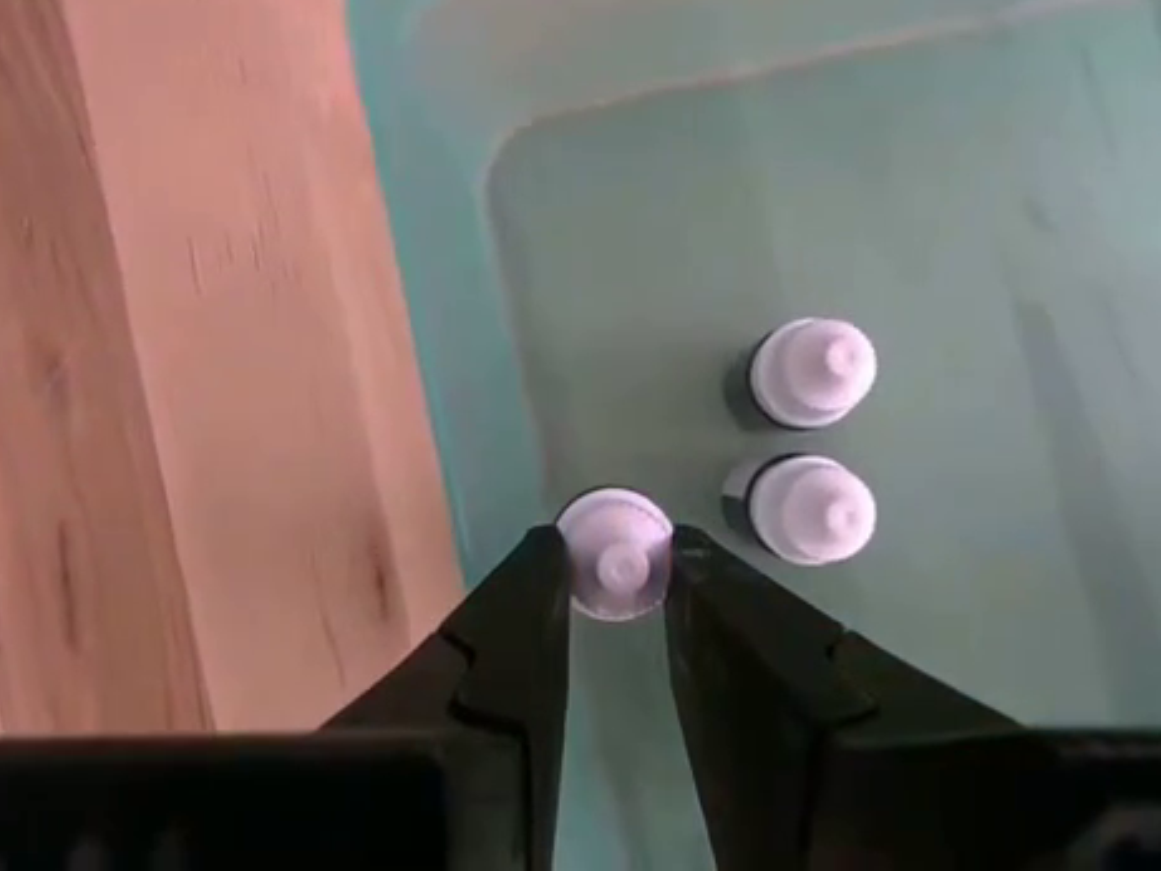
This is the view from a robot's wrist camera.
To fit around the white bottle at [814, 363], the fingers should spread 2.1 centimeters.
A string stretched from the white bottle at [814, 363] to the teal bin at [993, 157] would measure 7.7 centimeters.
